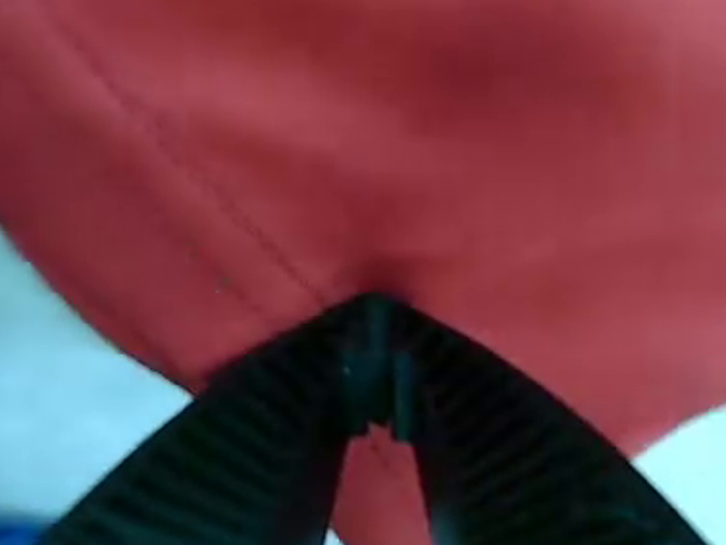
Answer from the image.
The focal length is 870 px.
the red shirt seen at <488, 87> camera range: 11.9 cm
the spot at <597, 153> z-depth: 12.7 cm
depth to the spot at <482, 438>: 10.1 cm
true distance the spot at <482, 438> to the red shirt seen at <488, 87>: 4.9 cm
